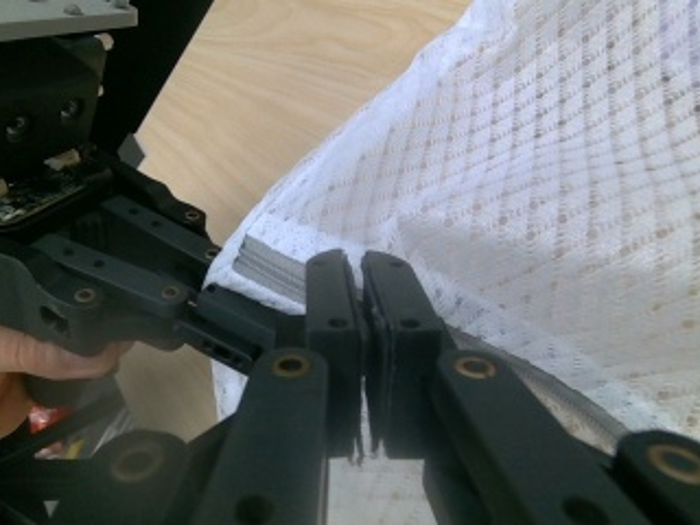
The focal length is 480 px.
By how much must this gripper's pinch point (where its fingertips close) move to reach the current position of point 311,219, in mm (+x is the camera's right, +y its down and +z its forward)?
(-9, -17, 6)

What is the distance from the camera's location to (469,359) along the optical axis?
71 mm

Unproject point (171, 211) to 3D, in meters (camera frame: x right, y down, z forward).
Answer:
(-0.057, -0.016, 0.147)

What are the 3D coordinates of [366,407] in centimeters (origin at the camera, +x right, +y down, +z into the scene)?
(0.3, 2.6, 8.5)

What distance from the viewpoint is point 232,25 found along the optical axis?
0.34 m

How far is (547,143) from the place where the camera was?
0.519 feet

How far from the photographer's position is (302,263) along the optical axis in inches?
4.31

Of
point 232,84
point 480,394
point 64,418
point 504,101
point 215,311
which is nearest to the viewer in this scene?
point 480,394

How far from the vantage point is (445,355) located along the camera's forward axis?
71 millimetres

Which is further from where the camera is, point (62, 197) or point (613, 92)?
point (613, 92)

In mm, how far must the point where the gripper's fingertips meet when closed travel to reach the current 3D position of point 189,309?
42

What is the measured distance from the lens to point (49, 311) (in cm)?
11.1

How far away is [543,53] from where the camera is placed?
0.522ft

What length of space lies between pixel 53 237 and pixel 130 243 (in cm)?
2.2

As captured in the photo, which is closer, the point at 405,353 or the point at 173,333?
the point at 405,353

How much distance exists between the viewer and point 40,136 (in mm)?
120

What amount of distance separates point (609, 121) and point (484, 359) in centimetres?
11.6

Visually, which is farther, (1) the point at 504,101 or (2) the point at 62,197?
(1) the point at 504,101

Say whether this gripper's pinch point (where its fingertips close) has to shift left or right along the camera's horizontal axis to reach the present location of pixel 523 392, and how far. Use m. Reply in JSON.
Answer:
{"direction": "right", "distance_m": 0.023}

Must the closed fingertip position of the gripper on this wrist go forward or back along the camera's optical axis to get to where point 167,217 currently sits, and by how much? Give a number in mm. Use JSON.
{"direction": "forward", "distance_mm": 32}

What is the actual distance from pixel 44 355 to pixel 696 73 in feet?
0.66

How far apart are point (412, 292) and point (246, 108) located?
0.25 m

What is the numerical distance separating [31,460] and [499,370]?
1564 millimetres

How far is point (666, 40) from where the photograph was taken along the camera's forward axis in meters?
0.14

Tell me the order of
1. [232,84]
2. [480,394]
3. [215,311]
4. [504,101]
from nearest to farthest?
[480,394], [215,311], [504,101], [232,84]

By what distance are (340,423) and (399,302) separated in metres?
0.02

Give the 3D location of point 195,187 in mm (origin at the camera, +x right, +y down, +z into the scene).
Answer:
(-102, -50, 306)
